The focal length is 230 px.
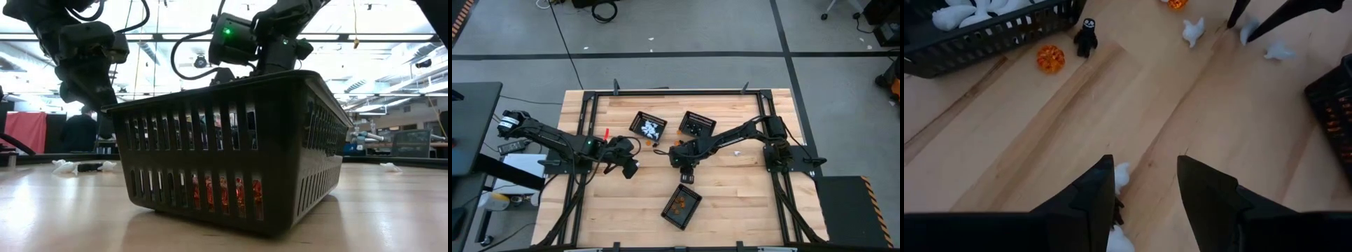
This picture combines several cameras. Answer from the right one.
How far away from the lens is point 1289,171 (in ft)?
0.75

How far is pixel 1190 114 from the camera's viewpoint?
0.22 metres

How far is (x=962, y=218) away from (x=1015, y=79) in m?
0.18

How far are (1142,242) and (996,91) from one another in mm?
171

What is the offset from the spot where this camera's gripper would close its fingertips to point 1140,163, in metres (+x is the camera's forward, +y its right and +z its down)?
(0.087, 0.000, 0.011)

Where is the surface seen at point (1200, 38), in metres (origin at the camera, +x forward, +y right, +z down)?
(0.241, 0.075, -0.096)

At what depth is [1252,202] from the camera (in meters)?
0.06

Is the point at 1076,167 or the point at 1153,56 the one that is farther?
the point at 1153,56

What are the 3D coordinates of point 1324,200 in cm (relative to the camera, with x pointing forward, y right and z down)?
(22.9, 19.9, 7.4)

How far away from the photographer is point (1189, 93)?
0.731 feet

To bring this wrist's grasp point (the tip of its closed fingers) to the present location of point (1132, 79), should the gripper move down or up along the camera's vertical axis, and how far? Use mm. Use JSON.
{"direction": "up", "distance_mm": 64}

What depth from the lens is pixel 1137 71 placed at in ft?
0.71

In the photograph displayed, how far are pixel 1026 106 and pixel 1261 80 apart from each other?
23.9 centimetres

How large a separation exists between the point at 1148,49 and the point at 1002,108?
0.14m

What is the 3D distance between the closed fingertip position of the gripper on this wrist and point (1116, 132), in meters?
0.09

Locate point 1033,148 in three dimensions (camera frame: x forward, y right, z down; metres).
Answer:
(0.180, -0.077, 0.017)

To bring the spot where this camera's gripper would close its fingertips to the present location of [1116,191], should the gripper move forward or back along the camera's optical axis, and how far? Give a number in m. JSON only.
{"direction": "forward", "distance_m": 0.072}

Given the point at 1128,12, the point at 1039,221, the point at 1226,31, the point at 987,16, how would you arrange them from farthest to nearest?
the point at 1226,31 → the point at 1128,12 → the point at 987,16 → the point at 1039,221

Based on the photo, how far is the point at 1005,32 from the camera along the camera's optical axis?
0.538 feet

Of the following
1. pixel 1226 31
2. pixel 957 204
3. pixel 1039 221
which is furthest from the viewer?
pixel 1226 31

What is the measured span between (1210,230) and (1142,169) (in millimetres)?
122

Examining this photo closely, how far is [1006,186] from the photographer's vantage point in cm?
17.0

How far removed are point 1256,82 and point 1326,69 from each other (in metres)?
0.11

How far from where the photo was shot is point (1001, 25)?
0.508 feet

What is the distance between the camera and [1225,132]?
8.72 inches

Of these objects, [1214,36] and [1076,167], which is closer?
[1076,167]

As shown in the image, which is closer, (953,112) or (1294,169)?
(953,112)
